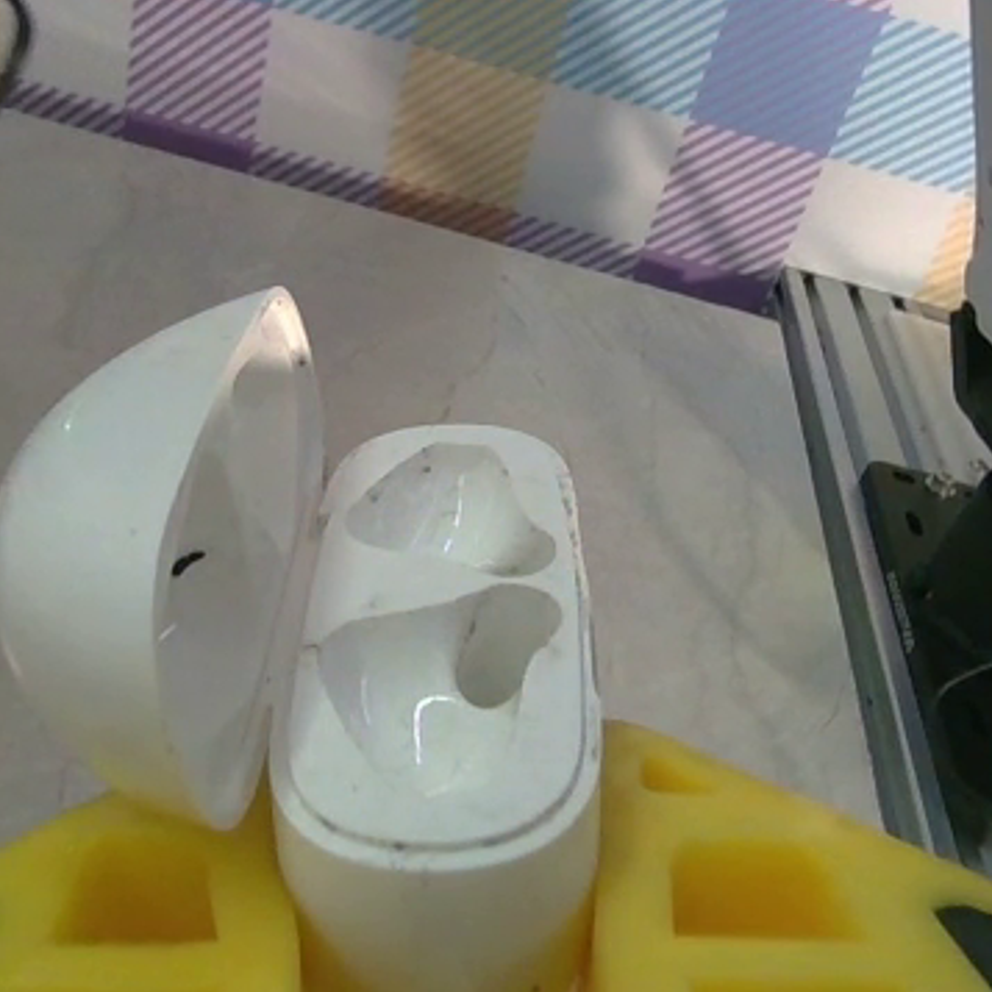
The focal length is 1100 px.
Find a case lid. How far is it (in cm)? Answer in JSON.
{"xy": [151, 573], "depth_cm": 5.9}
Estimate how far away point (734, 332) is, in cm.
61.0
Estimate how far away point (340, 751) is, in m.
0.063
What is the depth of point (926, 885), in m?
0.062
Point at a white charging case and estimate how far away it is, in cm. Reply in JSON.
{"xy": [207, 609], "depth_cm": 7.1}
